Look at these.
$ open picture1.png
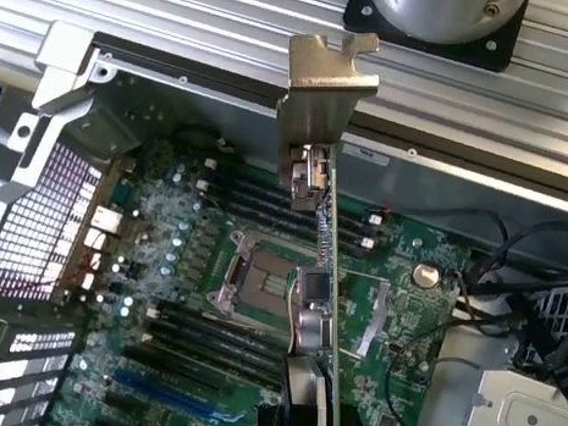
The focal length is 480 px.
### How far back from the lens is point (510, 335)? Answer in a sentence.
In camera coordinates, point (510, 335) has a depth of 39.3 cm.

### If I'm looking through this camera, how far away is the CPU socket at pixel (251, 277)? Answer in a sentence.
The distance between the lens and the CPU socket at pixel (251, 277) is 40.3 cm.

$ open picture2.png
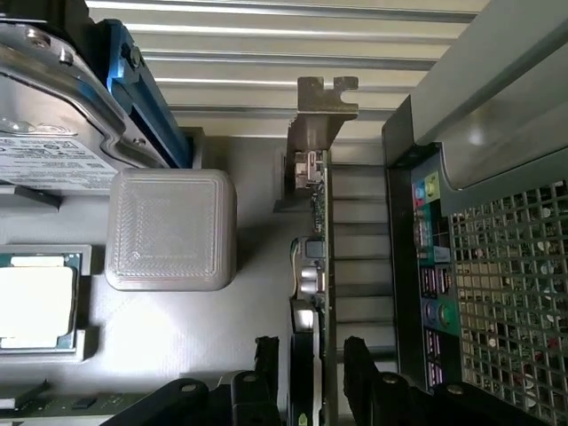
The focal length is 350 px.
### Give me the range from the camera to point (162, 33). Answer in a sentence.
From where the picture was taken, point (162, 33) is about 24.5 cm away.

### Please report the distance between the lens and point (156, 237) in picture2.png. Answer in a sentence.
The estimated depth of point (156, 237) in picture2.png from the camera is 7.9 cm.

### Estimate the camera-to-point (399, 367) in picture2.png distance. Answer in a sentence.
Point (399, 367) in picture2.png appears at a camera distance of 20.4 cm.

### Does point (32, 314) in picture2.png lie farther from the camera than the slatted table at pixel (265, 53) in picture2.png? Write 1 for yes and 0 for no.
0

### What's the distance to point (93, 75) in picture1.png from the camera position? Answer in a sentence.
From the lens, point (93, 75) in picture1.png is about 29.1 cm away.

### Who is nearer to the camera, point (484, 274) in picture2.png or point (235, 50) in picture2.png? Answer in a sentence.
Depth-wise, of point (484, 274) in picture2.png and point (235, 50) in picture2.png, the nearer is point (484, 274) in picture2.png.

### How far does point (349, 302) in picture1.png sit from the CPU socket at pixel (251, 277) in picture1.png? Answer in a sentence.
The real-world distance between the CPU socket at pixel (251, 277) in picture1.png and point (349, 302) in picture1.png is approximately 8.5 cm.

